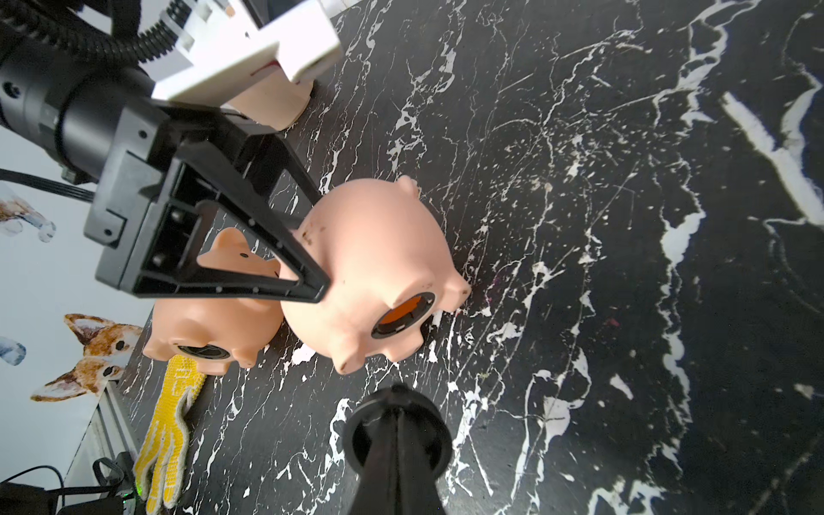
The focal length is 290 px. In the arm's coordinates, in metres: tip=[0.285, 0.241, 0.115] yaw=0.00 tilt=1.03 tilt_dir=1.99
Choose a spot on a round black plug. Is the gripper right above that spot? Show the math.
Round black plug: at (441, 433)
Going straight down, the gripper lands at: (401, 425)
Offset right in the picture ≈ 0.018 m
Offset up in the picture ≈ -0.001 m
Picture right, in the arm's axes = (cos(yaw), sin(yaw)) = (cos(0.00), sin(0.00)) = (1.000, 0.000)
Picture up, in the arm's axes = (-sin(yaw), cos(yaw)) = (0.000, 1.000)
Move = offset right × picture right + offset up × picture up = 0.018 × (1.000, 0.000) + (-0.001) × (0.000, 1.000) = (0.018, -0.001) m
Target = tip + move = (0.285, 0.241) + (0.018, -0.001) = (0.303, 0.240) m
Distance to move = √(0.018² + (-0.001)²) = 0.018 m
Lined up (within 0.02 m)? 0.018 < 0.02, so yes
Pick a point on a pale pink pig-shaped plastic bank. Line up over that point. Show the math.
Pale pink pig-shaped plastic bank: at (370, 267)
Going straight down, the gripper lands at: (401, 425)
Offset right in the picture ≈ -0.025 m
Offset up in the picture ≈ 0.063 m
Picture right, in the arm's axes = (cos(yaw), sin(yaw)) = (cos(0.00), sin(0.00)) = (1.000, 0.000)
Picture up, in the arm's axes = (-sin(yaw), cos(yaw)) = (0.000, 1.000)
Move = offset right × picture right + offset up × picture up = -0.025 × (1.000, 0.000) + 0.063 × (0.000, 1.000) = (-0.025, 0.063) m
Target = tip + move = (0.285, 0.241) + (-0.025, 0.063) = (0.260, 0.304) m
Distance to move = √((-0.025)² + 0.063²) = 0.068 m
Lined up before moving (within 0.02 m)? 0.068 ≥ 0.02, so no
